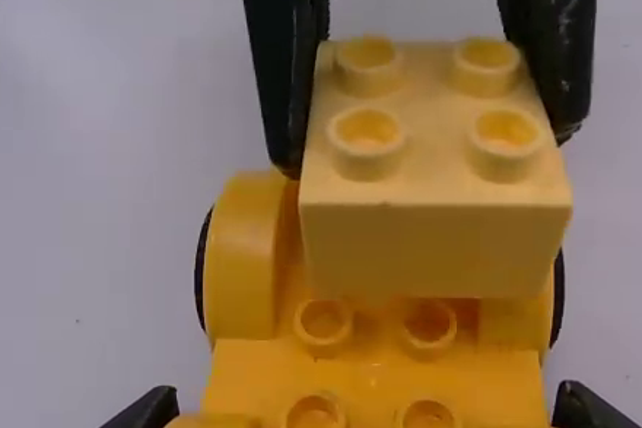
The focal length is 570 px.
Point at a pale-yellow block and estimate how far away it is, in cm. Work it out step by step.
Pixel: (436, 189)
Opposite edges: (304, 167), (563, 167)
Size in the image = 563 − 304 = 259 px
True size ≈ 3.3 cm
Distance from the camera = focal length × true size ÷ size in the image = 570 × 3.3 ÷ 259 = 7.3 cm
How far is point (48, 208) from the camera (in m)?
0.140
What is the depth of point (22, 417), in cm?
10.4
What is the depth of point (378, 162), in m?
0.070
